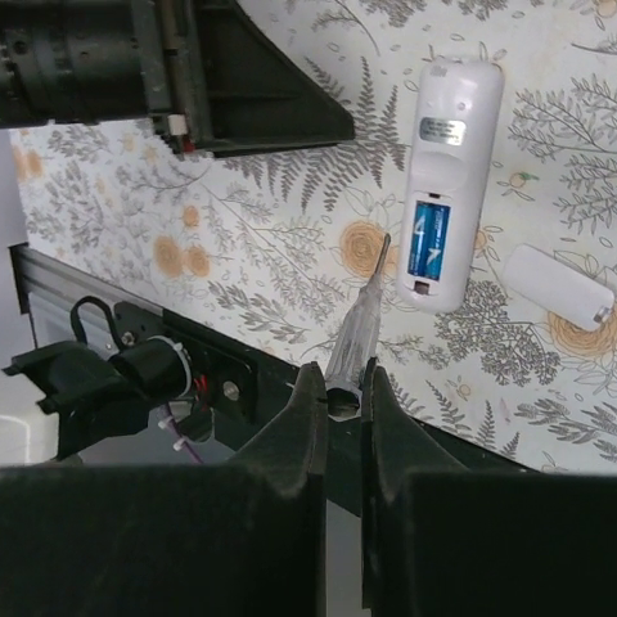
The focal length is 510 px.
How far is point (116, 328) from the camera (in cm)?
54.7
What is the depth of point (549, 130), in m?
0.262
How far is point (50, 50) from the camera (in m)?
0.225
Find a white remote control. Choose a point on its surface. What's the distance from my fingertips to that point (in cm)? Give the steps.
Where the fingertips would meet: at (349, 379), depth: about 14.9 cm
White remote control: at (460, 93), depth: about 26.0 cm
Forward = object depth - fingertip depth = 26.0 - 14.9 = 11.1 cm
Right of the fingertips: about 5.7 cm
Down from the fingertips: about -13.3 cm
Distance = sqrt(forward^2 + right^2 + down^2) = sqrt(11.1^2 + 5.7^2 + (-13.3)^2) = 18.2 cm
